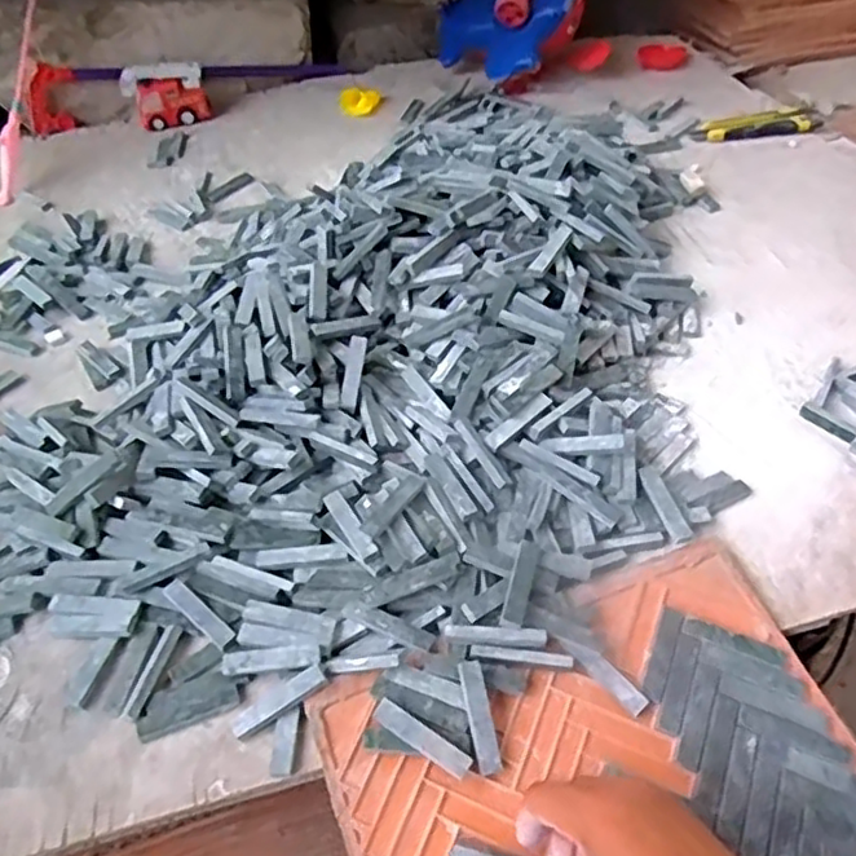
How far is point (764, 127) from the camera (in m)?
0.865
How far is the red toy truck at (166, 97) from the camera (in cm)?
95.6
